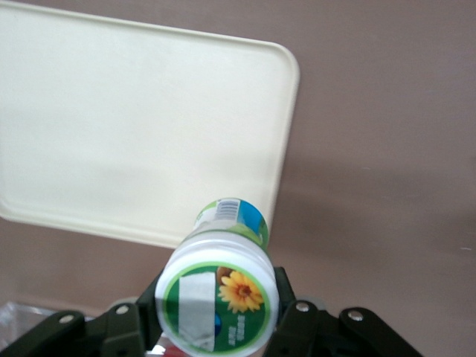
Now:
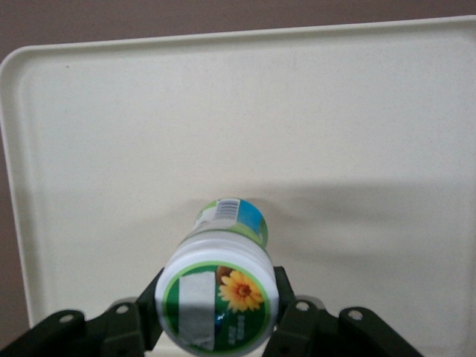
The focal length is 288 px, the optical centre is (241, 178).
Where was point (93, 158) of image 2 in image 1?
[32, 87]
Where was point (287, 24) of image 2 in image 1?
[168, 20]
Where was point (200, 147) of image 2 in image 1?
[105, 93]
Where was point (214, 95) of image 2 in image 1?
[117, 60]
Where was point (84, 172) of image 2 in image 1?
[25, 95]
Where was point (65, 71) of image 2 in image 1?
[12, 19]
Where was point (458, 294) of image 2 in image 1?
hidden
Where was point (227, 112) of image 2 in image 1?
[124, 73]
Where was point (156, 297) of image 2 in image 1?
on the gripper
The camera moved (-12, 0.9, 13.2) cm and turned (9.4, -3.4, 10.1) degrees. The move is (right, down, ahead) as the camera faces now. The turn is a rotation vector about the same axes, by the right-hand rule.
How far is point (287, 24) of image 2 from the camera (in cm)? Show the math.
Match in image 1: (168, 20)
Lens distortion: small
Without the rotation = (168, 20) rotated by (-9.4, 3.4, -10.1) degrees = (170, 91)
Disparity in x = 170 - 287 = -117 px
Pixels from centre = 170 - 241 = -71 px
Depth = (focal length * move right - pixels from centre * move ahead) / disparity = (288 * (-12) - (-71) * 13.2) / (-117) = (-3456 - (-937.2)) / (-117) = -2518.8 / (-117) = 21.5 cm
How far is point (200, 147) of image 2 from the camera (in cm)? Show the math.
Match in image 1: (105, 93)
Lens distortion: small
Without the rotation = (105, 93) rotated by (-9.4, 3.4, -10.1) degrees = (121, 166)
Disparity in x = 121 - 200 = -79 px
Pixels from centre = 121 - 241 = -120 px
Depth = (focal length * move right - pixels from centre * move ahead) / disparity = (288 * (-12) - (-120) * 13.2) / (-79) = (-3456 - (-1584)) / (-79) = -1872 / (-79) = 23.7 cm
